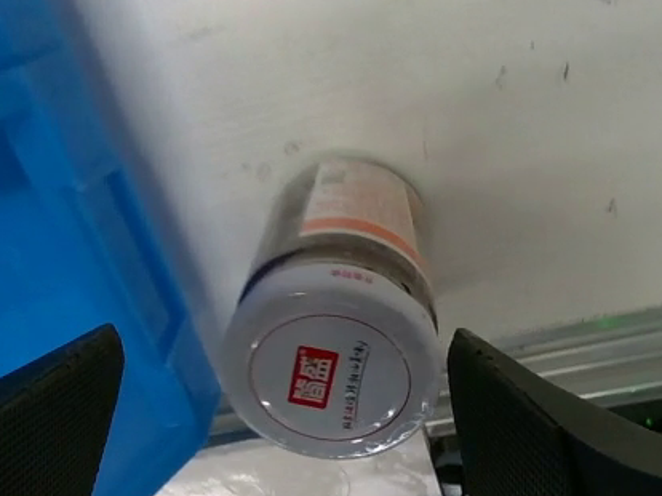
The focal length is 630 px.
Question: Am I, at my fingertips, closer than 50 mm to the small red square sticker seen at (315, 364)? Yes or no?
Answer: yes

